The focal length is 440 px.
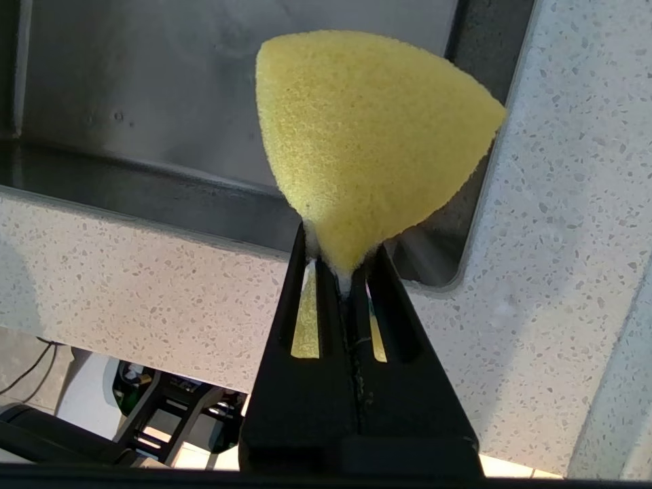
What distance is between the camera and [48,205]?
0.965 feet

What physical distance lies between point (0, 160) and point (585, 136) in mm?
467

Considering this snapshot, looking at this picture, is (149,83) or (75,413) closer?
(149,83)

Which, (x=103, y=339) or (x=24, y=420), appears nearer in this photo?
(x=103, y=339)

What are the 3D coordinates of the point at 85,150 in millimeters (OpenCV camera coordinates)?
(-279, -109, 484)

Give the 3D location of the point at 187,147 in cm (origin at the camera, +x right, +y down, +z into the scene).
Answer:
(-15.5, -10.8, 47.5)

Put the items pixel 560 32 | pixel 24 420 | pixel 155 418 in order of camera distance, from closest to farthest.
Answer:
pixel 560 32 → pixel 24 420 → pixel 155 418

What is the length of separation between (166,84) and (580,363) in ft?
1.486

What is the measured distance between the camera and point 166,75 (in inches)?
18.13

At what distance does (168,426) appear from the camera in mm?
931

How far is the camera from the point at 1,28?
17.54 inches

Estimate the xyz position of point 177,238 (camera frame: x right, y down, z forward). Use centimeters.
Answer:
(-10.2, -0.4, 29.2)

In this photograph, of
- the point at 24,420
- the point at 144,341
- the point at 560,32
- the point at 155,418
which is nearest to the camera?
the point at 560,32

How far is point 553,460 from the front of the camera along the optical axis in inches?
11.83

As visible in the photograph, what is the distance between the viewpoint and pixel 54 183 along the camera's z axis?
34.3 centimetres

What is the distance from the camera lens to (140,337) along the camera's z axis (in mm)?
306

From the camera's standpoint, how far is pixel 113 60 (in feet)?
1.528

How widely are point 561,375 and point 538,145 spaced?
0.482 feet

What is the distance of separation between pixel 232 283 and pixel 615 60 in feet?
0.874

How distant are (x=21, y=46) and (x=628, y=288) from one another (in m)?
0.622

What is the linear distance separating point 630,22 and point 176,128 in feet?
1.311

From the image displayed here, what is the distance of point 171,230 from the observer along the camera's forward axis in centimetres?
29.4
